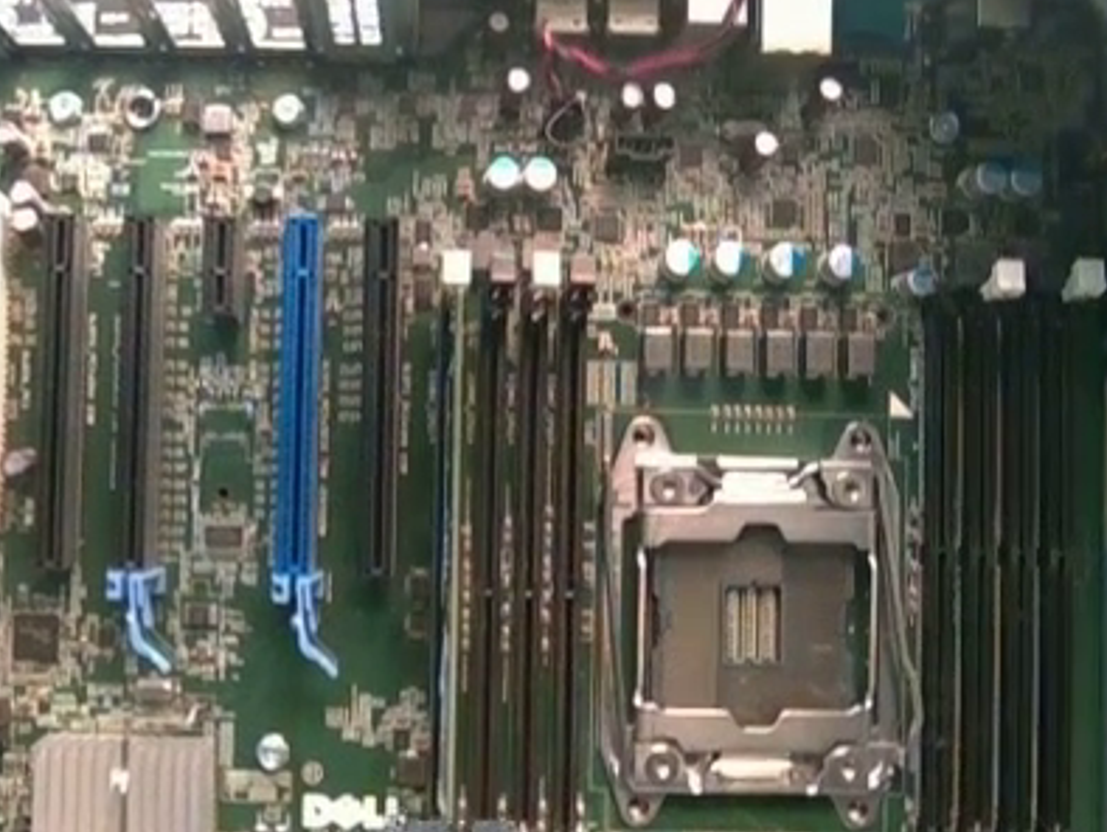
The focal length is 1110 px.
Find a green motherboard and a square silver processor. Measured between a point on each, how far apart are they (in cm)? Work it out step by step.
Green motherboard: pixel (299, 591), depth: about 27.2 cm
Square silver processor: pixel (748, 676), depth: about 28.0 cm
Gap in the image plane: about 11.5 cm
Depth gap = 28.0 - 27.2 = 0.8 cm
Distance = sqrt(gap in the image plane^2 + depth gap^2) = sqrt(11.5^2 + 0.8^2) = 11.5 cm
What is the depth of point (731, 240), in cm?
28.6
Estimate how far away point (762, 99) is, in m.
0.288
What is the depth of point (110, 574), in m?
0.272
